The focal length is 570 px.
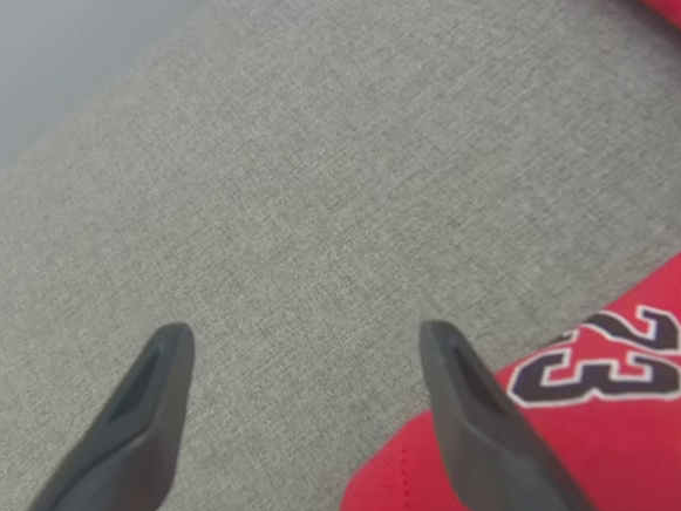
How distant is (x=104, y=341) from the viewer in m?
0.219

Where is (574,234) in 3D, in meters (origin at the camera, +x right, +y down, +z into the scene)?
(0.070, -0.006, 0.176)

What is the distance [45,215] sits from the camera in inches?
10.93

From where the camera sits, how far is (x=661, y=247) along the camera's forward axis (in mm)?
166

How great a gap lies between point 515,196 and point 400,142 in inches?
1.90

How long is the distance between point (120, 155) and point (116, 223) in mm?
44

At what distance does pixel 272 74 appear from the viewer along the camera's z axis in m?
0.261

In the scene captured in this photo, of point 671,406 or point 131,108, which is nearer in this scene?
point 671,406

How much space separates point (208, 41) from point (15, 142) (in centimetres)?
39.2

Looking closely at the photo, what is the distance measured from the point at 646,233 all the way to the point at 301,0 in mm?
195

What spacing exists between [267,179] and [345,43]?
0.236 ft

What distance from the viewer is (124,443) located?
2.87 inches

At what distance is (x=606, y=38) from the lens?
0.674ft

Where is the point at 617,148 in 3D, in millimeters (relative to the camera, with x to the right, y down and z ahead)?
(86, -33, 184)

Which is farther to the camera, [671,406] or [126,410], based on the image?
[671,406]

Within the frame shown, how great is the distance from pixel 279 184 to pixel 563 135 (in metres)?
0.102

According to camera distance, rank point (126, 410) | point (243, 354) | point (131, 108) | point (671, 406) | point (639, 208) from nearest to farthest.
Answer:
point (126, 410), point (671, 406), point (639, 208), point (243, 354), point (131, 108)

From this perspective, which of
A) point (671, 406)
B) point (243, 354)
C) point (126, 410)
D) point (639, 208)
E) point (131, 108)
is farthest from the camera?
point (131, 108)

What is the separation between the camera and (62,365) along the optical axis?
0.222 meters

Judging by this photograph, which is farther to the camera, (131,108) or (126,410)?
(131,108)

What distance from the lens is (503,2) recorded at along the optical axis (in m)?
0.230

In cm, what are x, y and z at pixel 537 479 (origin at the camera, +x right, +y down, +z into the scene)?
(2.4, 2.7, 6.9)

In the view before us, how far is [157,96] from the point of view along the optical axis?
0.291 m
